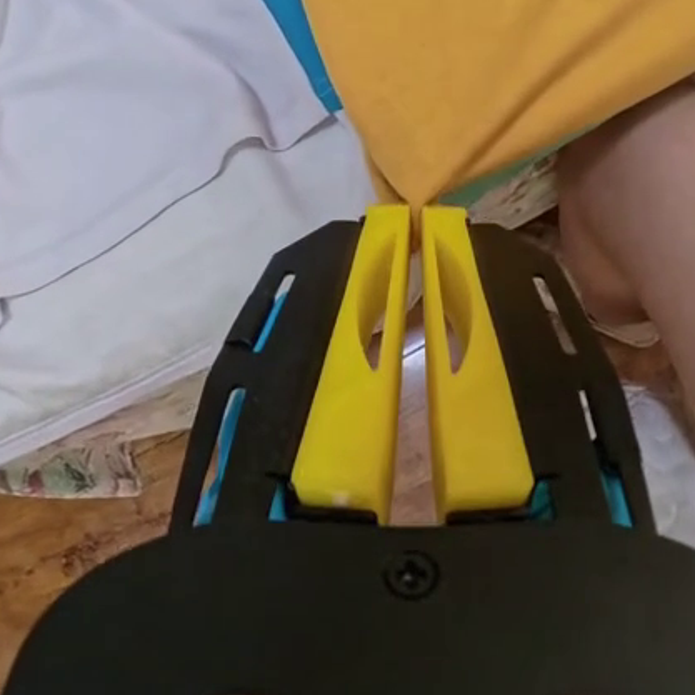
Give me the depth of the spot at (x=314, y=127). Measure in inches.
Estimated at 8.0 inches.
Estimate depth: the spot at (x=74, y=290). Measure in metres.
About 0.239 metres from the camera.
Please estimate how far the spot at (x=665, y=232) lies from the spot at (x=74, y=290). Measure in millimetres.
306 millimetres
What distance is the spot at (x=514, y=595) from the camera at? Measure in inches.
It's 2.1 inches away.
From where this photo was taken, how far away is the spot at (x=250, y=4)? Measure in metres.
Somewhere near 0.202 metres.
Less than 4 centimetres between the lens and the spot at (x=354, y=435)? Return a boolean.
false
